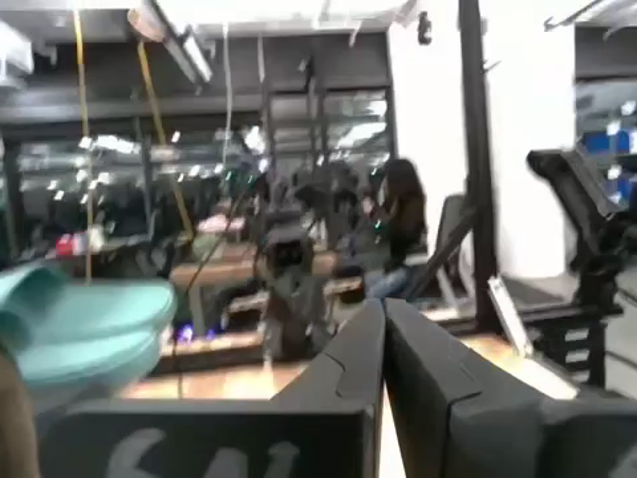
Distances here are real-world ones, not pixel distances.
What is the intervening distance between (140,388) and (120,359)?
441 mm

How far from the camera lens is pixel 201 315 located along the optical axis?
2162mm

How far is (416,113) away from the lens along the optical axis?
4.74 metres

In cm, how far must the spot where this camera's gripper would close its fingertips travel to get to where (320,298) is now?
46.3

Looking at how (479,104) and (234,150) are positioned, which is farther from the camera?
(234,150)

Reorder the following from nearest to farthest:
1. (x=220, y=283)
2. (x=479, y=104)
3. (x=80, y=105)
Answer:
1. (x=479, y=104)
2. (x=220, y=283)
3. (x=80, y=105)

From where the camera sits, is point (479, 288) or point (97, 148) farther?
point (97, 148)

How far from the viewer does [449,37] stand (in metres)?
4.46

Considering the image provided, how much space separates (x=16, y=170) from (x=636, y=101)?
21.804 ft

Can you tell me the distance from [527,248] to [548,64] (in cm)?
180.3

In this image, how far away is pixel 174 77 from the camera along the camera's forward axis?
472.4 centimetres

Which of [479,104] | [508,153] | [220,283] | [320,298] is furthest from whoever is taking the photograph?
[508,153]

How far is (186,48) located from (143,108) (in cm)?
132.2

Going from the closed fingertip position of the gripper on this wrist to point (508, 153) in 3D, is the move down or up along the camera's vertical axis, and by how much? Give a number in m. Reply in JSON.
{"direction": "up", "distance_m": 0.862}

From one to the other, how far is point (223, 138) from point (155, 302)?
178.39 inches

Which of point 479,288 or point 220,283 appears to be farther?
point 220,283

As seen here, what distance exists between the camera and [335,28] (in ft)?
15.46

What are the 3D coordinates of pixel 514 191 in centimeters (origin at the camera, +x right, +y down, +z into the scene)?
(195.7, -47.0, 417.5)

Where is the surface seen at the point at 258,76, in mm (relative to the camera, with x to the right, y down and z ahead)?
(-657, -1788, 4788)

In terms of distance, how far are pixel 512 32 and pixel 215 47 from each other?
3.06m

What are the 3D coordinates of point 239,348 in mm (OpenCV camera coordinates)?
(-150, 210, 832)

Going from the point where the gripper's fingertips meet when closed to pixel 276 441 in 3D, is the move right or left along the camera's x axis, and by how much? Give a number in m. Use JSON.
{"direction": "left", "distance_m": 0.020}

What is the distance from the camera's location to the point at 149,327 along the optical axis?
414 mm

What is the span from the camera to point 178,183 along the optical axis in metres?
4.74

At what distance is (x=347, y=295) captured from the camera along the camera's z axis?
58.7 centimetres

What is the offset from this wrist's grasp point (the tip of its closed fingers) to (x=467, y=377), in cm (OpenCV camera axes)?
(0.5, 0.1, -4.6)

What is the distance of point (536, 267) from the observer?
170.60 inches
